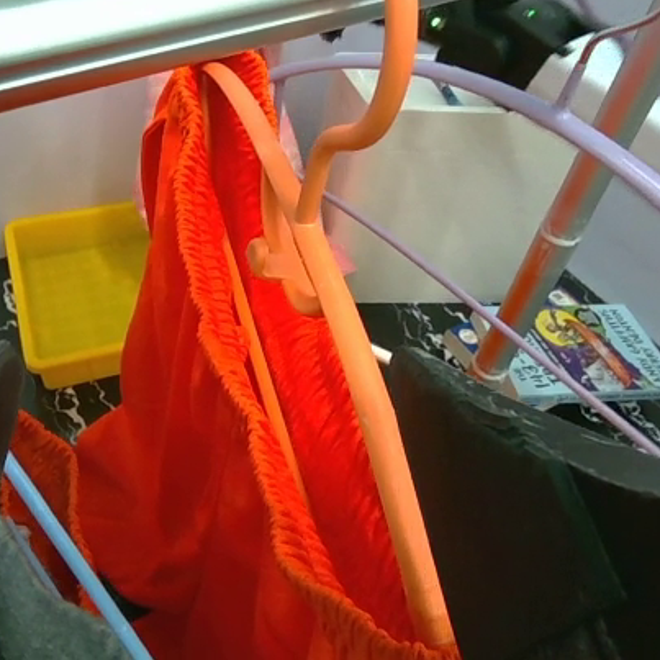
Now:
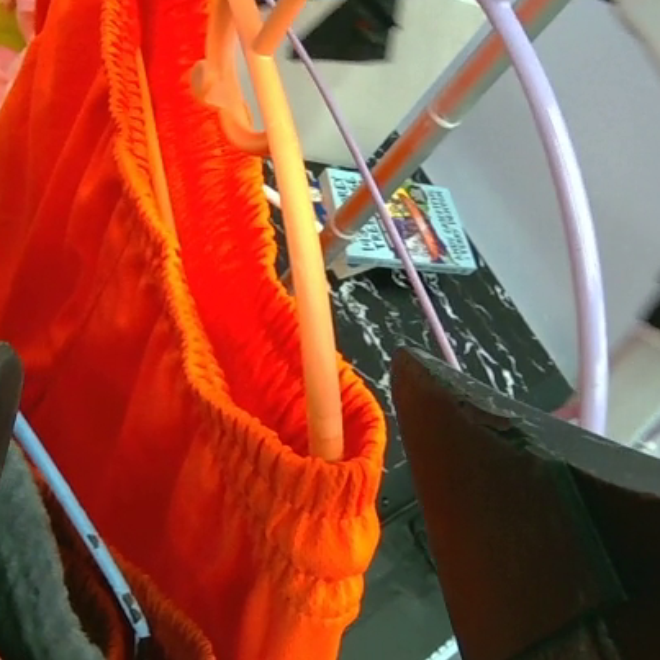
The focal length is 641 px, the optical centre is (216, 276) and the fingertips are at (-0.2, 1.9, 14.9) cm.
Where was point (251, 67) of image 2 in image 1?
[297, 237]
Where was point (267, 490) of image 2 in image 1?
out of view
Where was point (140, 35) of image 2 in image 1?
[224, 224]
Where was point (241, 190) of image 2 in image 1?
[332, 352]
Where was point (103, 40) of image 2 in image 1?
[179, 237]
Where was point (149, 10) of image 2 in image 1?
[233, 200]
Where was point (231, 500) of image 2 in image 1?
out of view
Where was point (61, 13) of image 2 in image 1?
[162, 219]
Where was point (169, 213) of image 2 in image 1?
[269, 385]
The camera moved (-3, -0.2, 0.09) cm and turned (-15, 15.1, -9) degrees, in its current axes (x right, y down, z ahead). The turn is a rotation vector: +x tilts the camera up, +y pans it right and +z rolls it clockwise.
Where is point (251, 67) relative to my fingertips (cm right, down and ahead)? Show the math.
Match in image 1: (297, 237)
Lens distortion: small
Corrected for the turn = (297, 237) rotated by (15, -15.1, 9) degrees = (146, 62)
Parallax in x = 146 - 251 = -105 px
Pixels from centre = 146 - 216 = -70 px
Depth = (focal length * move right - pixels from centre * move ahead) / parallax = (641 * (-3) - (-70) * 0.09) / (-105) = (-1923 - (-6.3)) / (-105) = -1916.7 / (-105) = 18.3 cm
Right of the camera = (x - centre x) * depth / focal length = (251 - 216) * 18.3 / 641 = 1.0 cm
Down from the camera = (y - centre y) * depth / focal length = (67 - 276) * 18.3 / 641 = -6.0 cm
Offset = (right, down, depth) - fingertips = (1.0, -6.0, 18.3) - (-0.2, 1.9, 14.9) = (1.2, -7.9, 3.4) cm
Between the fingers? no
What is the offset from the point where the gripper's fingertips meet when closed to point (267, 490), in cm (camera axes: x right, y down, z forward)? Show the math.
Match in image 1: out of view, so can't triangulate
Depth by eye ~ 16.2 cm
Right of the camera = (x - centre x) * depth / focal length = (267 - 216) * 16.2 / 641 = 1.3 cm
Down from the camera = (y - centre y) * depth / focal length = (490 - 276) * 16.2 / 641 = 5.4 cm
Offset = (right, down, depth) - fingertips = (1.3, 5.4, 16.2) - (-0.2, 1.9, 14.9) = (1.5, 3.5, 1.3) cm
Between the fingers? no
